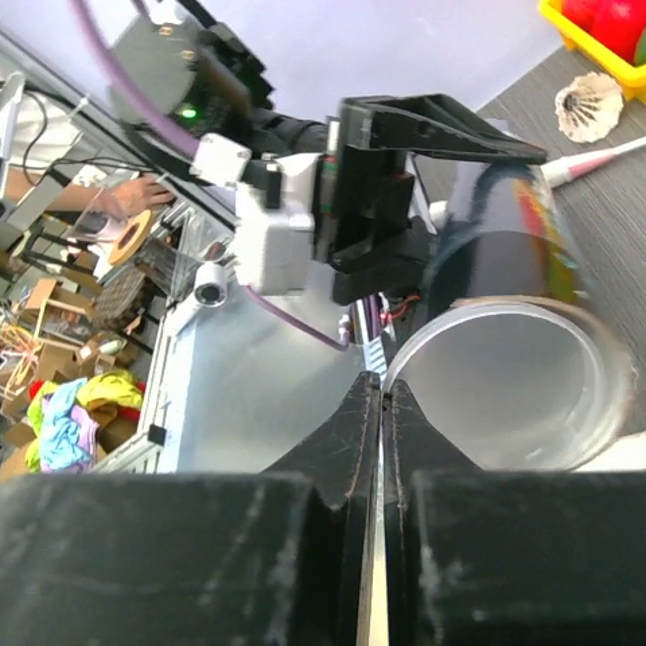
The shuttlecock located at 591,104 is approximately 6.3 centimetres in width.
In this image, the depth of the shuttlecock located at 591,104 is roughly 54.0 centimetres.
